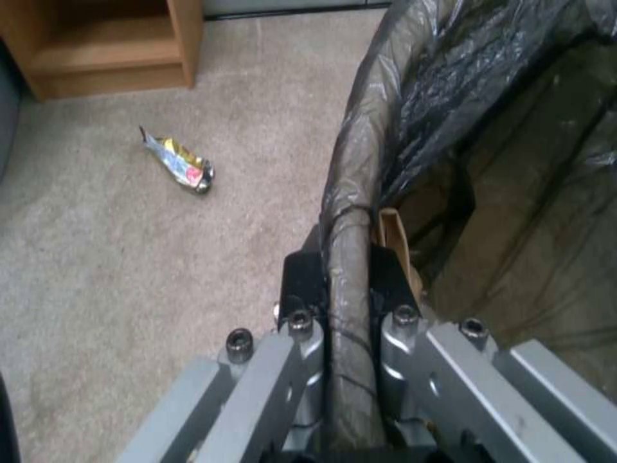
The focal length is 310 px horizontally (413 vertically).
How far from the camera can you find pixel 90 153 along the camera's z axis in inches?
28.26

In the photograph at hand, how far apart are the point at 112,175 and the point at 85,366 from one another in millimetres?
329

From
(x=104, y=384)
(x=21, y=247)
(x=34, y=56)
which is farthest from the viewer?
(x=34, y=56)

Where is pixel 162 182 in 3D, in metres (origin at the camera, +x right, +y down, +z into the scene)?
(-0.308, -0.074, 0.663)

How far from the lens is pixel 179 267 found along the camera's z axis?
558 millimetres

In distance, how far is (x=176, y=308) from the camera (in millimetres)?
517

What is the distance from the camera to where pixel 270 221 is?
0.602 metres

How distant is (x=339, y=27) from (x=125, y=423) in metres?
0.946

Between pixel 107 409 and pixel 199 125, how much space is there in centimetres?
49.1

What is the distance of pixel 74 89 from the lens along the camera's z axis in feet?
2.779

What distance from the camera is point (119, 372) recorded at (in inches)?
18.53

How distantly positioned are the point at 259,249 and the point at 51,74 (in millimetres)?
701

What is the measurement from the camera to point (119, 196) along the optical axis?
0.646 m

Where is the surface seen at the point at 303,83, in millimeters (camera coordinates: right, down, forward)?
(-17, -292, 842)

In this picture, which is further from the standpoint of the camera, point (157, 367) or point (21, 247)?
point (21, 247)

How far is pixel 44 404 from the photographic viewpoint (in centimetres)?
44.8

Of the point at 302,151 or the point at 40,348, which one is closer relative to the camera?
the point at 40,348

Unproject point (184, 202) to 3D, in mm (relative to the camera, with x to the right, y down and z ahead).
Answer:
(-250, -42, 634)

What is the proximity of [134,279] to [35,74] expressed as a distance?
600mm

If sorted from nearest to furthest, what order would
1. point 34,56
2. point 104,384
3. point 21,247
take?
point 104,384 < point 21,247 < point 34,56

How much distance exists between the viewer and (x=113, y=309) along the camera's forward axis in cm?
52.0

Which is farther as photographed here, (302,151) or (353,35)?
(353,35)

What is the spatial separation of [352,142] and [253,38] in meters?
0.955
